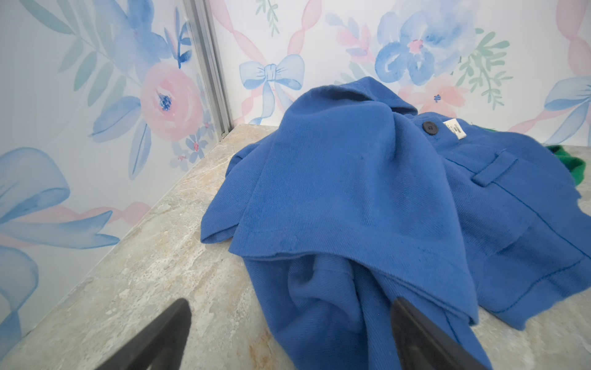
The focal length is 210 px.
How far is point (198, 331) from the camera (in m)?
0.168
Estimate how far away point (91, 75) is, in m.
0.246
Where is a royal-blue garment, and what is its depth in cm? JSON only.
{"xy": [366, 211], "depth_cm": 16.0}
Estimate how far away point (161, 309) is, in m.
0.182
